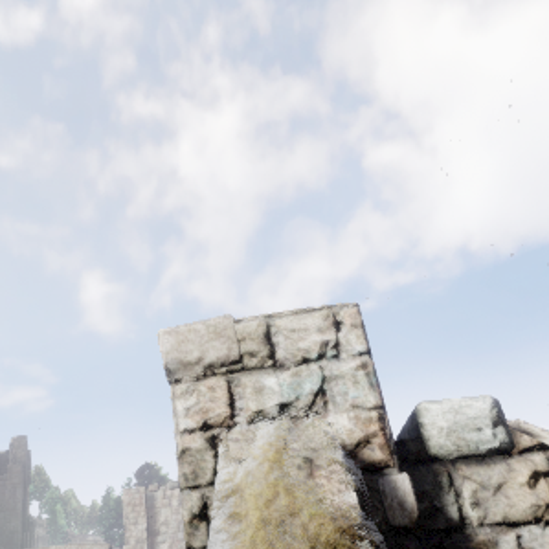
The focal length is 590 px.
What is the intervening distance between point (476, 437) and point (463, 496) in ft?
1.17

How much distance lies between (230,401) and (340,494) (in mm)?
1085

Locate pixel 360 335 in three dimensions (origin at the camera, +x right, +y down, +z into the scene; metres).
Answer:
(0.52, 0.42, 3.80)

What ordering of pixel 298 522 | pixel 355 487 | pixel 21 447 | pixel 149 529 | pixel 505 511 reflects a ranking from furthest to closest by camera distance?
pixel 21 447, pixel 149 529, pixel 505 511, pixel 355 487, pixel 298 522

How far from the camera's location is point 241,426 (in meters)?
3.56

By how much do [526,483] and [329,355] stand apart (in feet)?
4.41

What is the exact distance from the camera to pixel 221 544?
2514mm

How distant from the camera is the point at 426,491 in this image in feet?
11.6

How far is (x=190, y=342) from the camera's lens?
3.89m

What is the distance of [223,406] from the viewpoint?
3.64 metres

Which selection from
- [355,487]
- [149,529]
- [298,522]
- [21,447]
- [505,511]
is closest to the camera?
[298,522]

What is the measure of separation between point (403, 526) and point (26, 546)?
207 ft

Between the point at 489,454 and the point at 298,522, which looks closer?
the point at 298,522

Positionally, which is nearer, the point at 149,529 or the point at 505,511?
the point at 505,511

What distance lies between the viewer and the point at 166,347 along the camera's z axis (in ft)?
12.8

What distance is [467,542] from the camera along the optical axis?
3380 millimetres

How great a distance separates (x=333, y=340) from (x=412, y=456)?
0.86m

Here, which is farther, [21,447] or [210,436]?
[21,447]

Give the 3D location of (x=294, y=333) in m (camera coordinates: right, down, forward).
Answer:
(0.11, 0.42, 3.86)

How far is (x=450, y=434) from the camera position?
11.9ft

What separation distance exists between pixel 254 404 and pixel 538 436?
179 centimetres

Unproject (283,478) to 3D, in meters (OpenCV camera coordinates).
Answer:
(0.04, 1.00, 2.74)

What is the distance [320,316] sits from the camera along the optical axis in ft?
12.8
